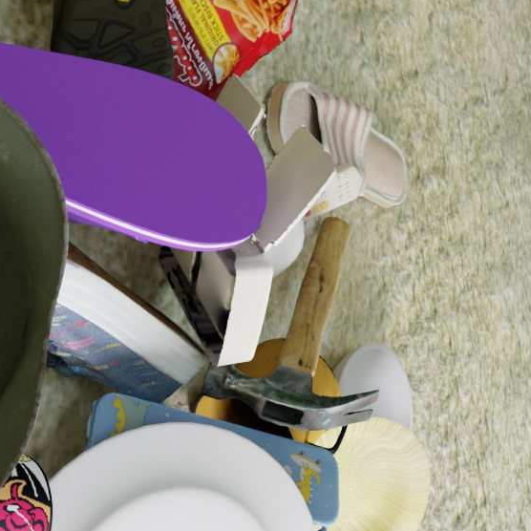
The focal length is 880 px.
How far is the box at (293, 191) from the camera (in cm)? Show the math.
Edge pixels: (310, 131), (210, 359)
Actual span parallel to the image plane ≈ 18.7 cm
Span in pixels = sqrt((310 - 210)^2 + (359 - 131)^2) = 249 px
Depth = focal length * actual span / span in pixels = 880 * 18.7 / 249 = 66.1 cm
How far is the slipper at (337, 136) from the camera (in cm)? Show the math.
Edge pixels: (267, 103), (407, 175)
Actual span parallel to the image plane ≈ 17.4 cm
Span in pixels = sqrt((407 - 267)^2 + (175 - 103)^2) = 157 px
Depth = focal length * actual span / span in pixels = 880 * 17.4 / 157 = 97.5 cm
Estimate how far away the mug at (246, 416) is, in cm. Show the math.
Edge pixels: (197, 399), (323, 433)
Actual span parallel to the image plane ≈ 11.2 cm
Span in pixels = sqrt((323 - 197)^2 + (433 - 399)^2) = 131 px
Depth = focal length * actual span / span in pixels = 880 * 11.2 / 131 = 75.2 cm
